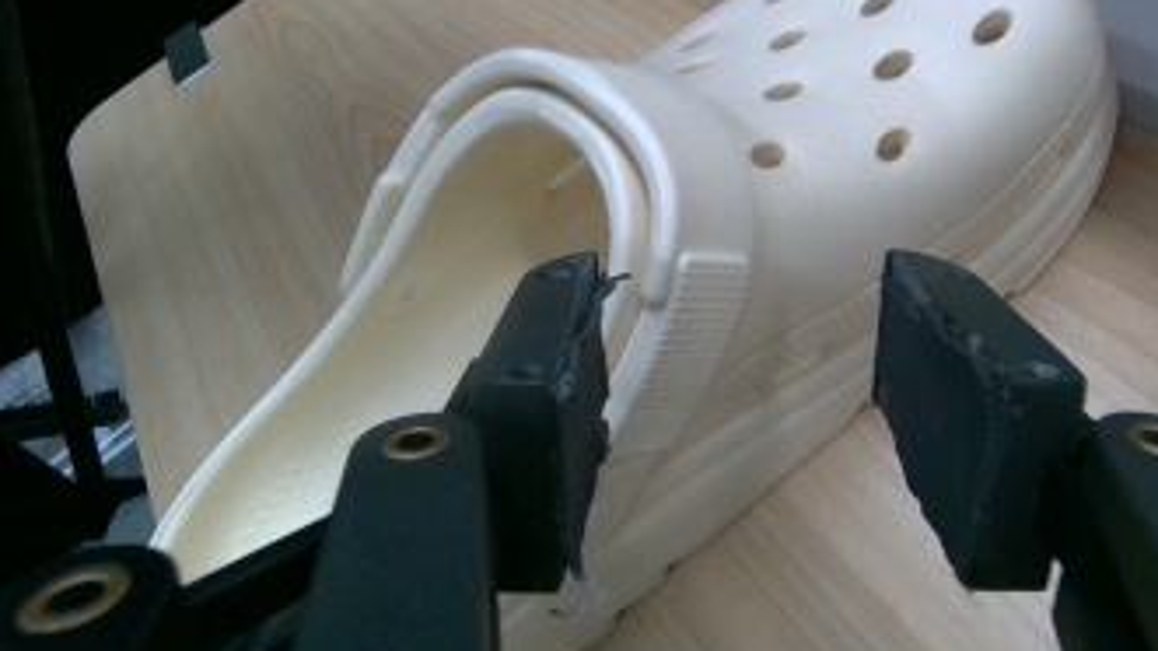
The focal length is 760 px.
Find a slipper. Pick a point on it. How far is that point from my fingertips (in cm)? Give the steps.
Where the fingertips would meet: pixel (740, 316), depth ≈ 11.2 cm
Slipper: pixel (869, 113), depth ≈ 15.1 cm
Forward = object depth - fingertip depth = 15.1 - 11.2 = 3.9 cm
Right of the fingertips ≈ 2.9 cm
Down from the fingertips ≈ -3.8 cm
Distance = √(forward² + right² + down²) = √(3.9² + 2.9² + (-3.8)²) = 6.2 cm
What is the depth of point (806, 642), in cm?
16.6
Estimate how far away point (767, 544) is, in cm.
18.0
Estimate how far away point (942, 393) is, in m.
0.080
